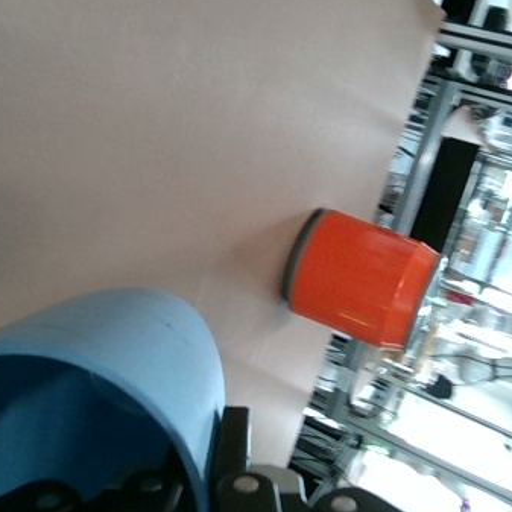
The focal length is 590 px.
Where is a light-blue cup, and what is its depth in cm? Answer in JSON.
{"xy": [79, 394], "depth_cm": 21.4}
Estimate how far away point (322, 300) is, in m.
0.880
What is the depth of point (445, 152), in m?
1.785
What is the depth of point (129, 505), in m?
0.114
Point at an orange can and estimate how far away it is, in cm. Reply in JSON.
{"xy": [356, 278], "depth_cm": 85.2}
